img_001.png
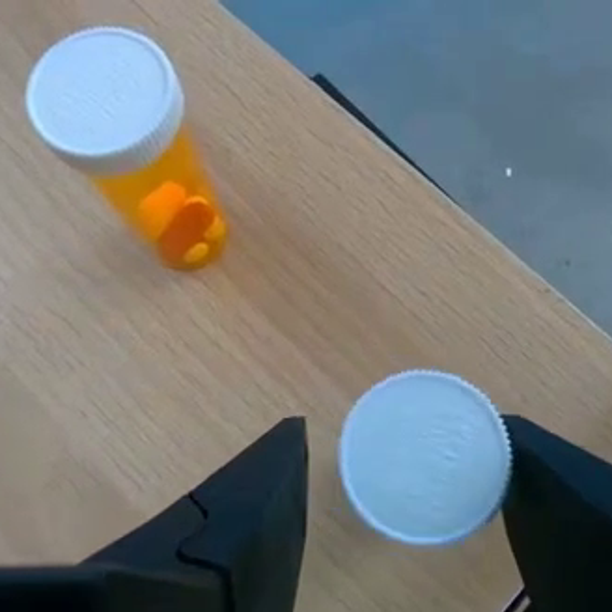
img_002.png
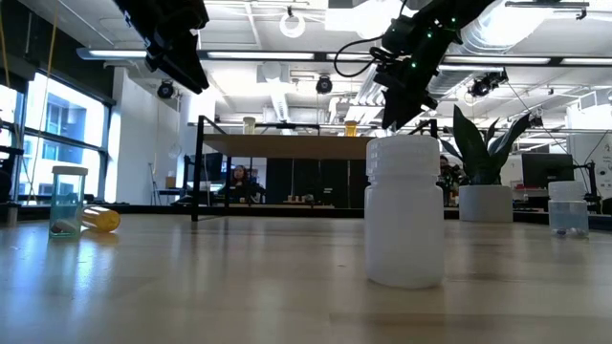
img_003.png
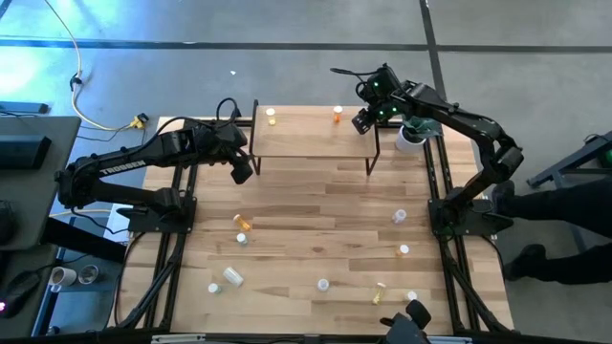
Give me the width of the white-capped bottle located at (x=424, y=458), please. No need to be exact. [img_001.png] ~1 in
